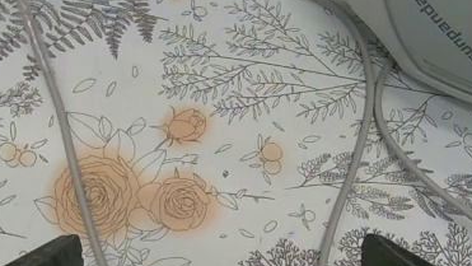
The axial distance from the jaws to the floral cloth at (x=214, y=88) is 12.2 cm.
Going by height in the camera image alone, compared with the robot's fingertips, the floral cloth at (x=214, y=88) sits higher.
